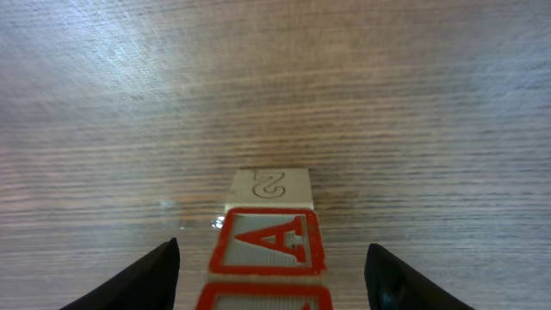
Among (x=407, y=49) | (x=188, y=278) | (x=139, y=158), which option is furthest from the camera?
(x=188, y=278)

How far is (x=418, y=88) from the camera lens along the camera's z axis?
0.349 feet

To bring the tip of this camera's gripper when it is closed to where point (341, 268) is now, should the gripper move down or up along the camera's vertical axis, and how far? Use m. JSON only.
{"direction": "down", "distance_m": 0.022}

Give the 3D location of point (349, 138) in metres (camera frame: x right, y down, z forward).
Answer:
(0.032, -0.007, 0.115)

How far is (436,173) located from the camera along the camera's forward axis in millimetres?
118

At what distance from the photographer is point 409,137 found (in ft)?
0.372

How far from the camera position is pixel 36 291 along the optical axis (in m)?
0.154

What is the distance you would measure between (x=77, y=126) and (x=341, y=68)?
112mm

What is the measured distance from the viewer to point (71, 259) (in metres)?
0.145

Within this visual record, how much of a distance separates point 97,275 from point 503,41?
211 mm

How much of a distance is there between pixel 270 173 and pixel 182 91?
0.049 metres

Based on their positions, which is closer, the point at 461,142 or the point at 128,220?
the point at 461,142

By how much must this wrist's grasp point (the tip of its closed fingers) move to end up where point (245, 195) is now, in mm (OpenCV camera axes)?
(-10, -20, 7)

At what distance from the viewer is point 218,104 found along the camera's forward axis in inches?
4.42

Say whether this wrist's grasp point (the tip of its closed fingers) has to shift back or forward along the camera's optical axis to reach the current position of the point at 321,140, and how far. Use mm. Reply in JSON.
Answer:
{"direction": "forward", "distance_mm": 21}

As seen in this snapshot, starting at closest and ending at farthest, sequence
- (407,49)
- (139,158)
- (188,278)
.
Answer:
1. (407,49)
2. (139,158)
3. (188,278)

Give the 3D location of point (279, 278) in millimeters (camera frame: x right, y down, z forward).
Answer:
(2, 31, 70)

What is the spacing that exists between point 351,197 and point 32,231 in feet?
0.520

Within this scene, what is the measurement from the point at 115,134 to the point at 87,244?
65 millimetres

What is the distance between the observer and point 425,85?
0.106m

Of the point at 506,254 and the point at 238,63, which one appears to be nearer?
the point at 238,63

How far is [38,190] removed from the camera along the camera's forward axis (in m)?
0.131

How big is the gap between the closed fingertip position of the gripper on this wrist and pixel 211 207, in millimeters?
46

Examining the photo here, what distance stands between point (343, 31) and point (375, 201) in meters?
0.072

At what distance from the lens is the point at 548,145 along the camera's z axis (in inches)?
4.40

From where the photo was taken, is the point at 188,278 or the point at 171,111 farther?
the point at 188,278

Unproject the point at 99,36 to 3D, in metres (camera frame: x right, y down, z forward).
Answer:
(-0.066, -0.045, 0.105)
